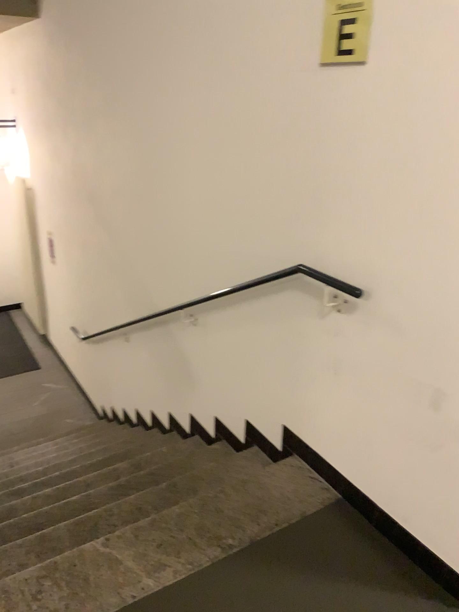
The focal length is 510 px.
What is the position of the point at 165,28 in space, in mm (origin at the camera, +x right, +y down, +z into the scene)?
(-320, -1362, 2559)

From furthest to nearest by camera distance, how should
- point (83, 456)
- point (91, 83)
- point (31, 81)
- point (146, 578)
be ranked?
point (31, 81) > point (91, 83) > point (83, 456) > point (146, 578)

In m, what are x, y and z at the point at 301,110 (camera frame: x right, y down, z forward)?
(0.27, -0.70, 1.88)

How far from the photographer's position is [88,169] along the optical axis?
152 inches

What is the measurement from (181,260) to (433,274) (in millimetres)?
1693

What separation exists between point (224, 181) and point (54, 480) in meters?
1.90

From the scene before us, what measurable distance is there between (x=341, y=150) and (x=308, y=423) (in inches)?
44.3

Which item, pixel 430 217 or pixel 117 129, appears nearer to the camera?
pixel 430 217

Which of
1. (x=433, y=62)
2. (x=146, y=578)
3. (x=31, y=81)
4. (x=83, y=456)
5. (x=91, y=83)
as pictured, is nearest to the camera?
(x=433, y=62)

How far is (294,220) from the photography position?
79.6 inches

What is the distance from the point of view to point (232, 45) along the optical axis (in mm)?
2146

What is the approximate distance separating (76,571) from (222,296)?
1.31m

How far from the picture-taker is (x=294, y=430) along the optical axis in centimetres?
226

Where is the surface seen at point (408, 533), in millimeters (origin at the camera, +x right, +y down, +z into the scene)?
(621, 806, 1753)

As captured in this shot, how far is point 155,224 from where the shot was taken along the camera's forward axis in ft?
10.4

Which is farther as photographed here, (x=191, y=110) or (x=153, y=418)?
(x=153, y=418)

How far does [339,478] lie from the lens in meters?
2.05

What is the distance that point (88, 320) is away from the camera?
448 cm

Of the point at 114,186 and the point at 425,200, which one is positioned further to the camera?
the point at 114,186

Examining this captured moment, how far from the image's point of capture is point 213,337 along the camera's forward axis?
9.12 feet

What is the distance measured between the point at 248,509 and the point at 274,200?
123 cm

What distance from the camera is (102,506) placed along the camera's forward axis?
2213 millimetres

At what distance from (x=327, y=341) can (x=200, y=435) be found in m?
1.37
